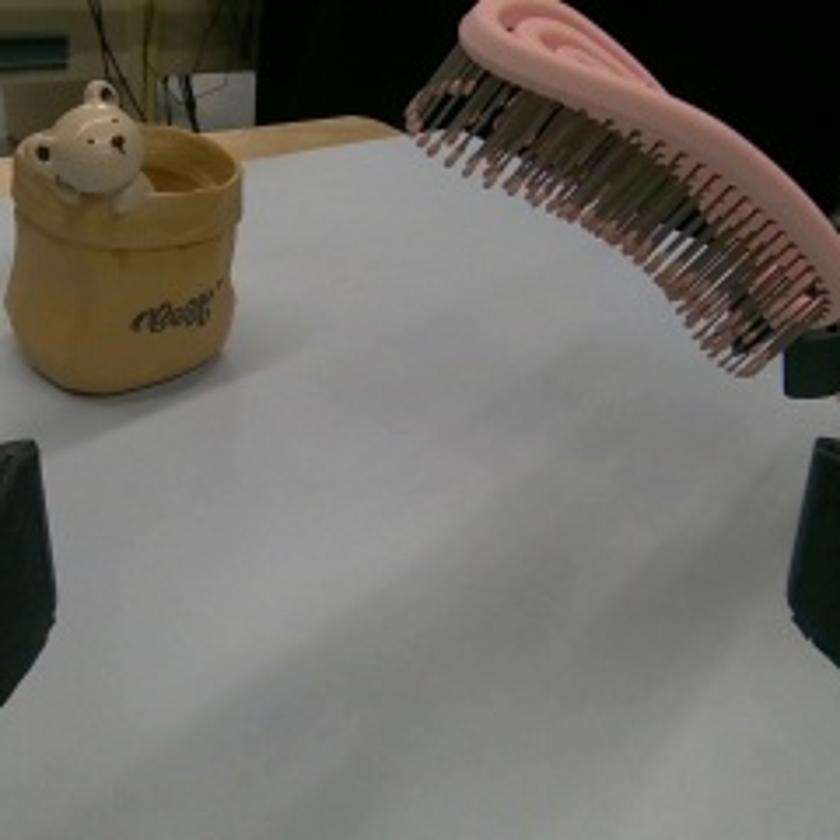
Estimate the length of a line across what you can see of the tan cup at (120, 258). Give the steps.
Physical size ≈ 7.3 cm
Endpoints: (14, 252), (228, 265)
Size in the image = √((228 - 14)² + (265 - 252)²) = 214 px
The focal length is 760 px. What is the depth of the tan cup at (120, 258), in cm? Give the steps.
Depth = focal length · physical size / size in the image = 760 · 7.3 / 214 = 25.9 cm
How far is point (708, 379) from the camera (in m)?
0.38
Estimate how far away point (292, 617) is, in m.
0.22
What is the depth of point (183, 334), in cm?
28.0
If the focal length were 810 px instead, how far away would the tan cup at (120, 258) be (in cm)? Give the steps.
Depth = focal length · physical size / size in the image = 810 · 7.3 / 214 = 27.6 cm
